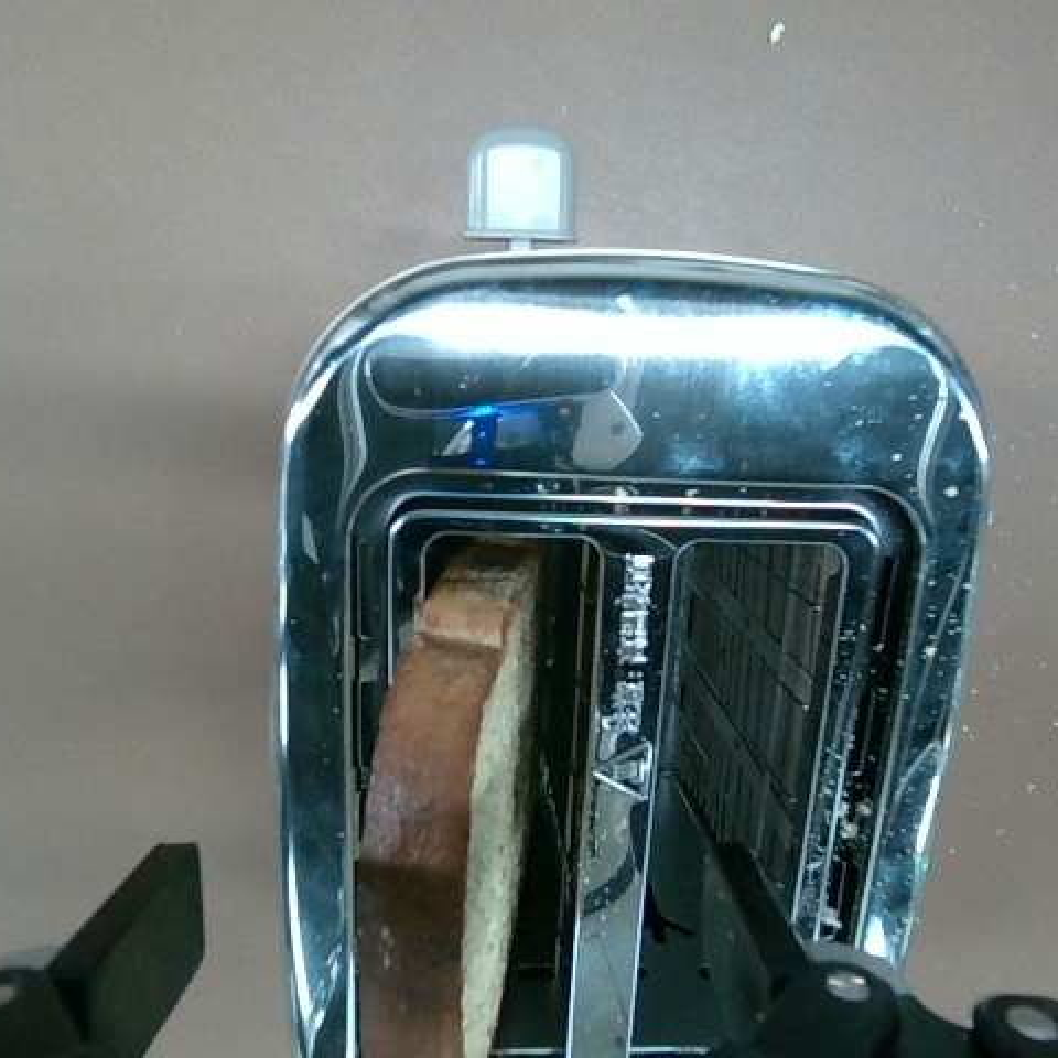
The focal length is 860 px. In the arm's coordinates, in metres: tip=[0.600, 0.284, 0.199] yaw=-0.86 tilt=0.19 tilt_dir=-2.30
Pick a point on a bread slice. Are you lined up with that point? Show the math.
Bread slice: pixel (450, 770)
Spot straight below the gripper: (456, 861)
Gap right in the picture ≈ 0.001 m
Gap up in the picture ≈ 0.029 m
Picture right, in the arm's axes = (cos(yaw), sin(yaw)) = (cos(-0.86), sin(-0.86)) = (0.652, -0.758)
Picture up, in the arm's axes = (-sin(yaw), cos(yaw)) = (0.758, 0.652)
Move = gap right × picture right + gap up × picture up = 0.001 × (0.652, -0.758) + 0.029 × (0.758, 0.652) = (0.023, 0.018) m
Goal = tip + move = (0.600, 0.284) + (0.023, 0.018) = (0.623, 0.302) m
Length of the move = √(0.023² + 0.018²) = 0.029 m
Lined up (within 0.02 m)? 0.029 ≥ 0.02, so no
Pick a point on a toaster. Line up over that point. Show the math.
Toaster: pixel (735, 446)
Spot straight below the gripper: (456, 861)
Gap right in the picture ≈ 0.058 m
Gap up in the picture ≈ 0.074 m
Picture right, in the arm's axes = (cos(yaw), sin(yaw)) = (cos(-0.86), sin(-0.86)) = (0.652, -0.758)
Picture up, in the arm's axes = (-sin(yaw), cos(yaw)) = (0.758, 0.652)
Move = gap right × picture right + gap up × picture up = 0.058 × (0.652, -0.758) + 0.074 × (0.758, 0.652) = (0.094, 0.004) m
Goal = tip + move = (0.600, 0.284) + (0.094, 0.004) = (0.694, 0.288) m
Length of the move = √(0.094² + 0.004²) = 0.094 m
Lined up to begin with (within 0.02 m)? 0.094 ≥ 0.02, so no
